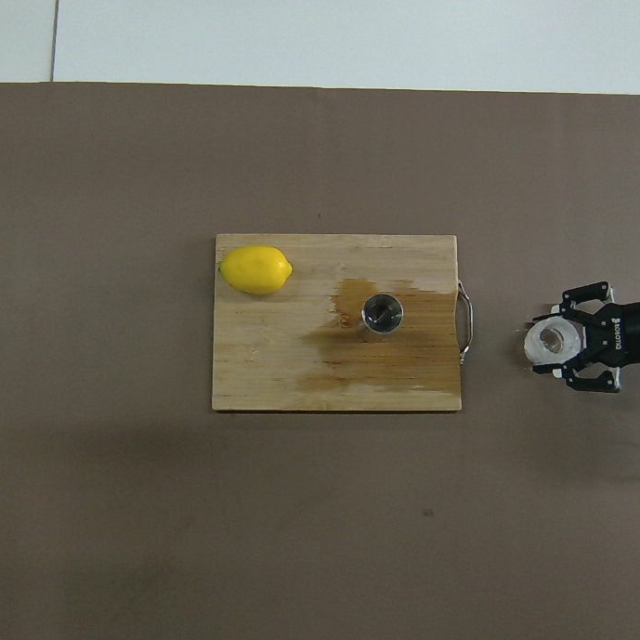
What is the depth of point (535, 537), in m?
0.850
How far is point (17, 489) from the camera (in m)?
0.841
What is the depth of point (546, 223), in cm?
90.2
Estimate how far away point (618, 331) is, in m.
0.787
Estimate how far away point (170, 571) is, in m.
0.838
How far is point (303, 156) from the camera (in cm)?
92.3
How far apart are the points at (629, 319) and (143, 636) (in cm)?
73.1
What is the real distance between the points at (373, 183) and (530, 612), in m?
0.620
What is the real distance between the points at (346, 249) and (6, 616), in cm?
65.3
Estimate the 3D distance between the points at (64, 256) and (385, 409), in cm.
49.2
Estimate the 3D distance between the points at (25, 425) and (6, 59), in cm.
53.7
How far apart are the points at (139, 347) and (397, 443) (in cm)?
37.8
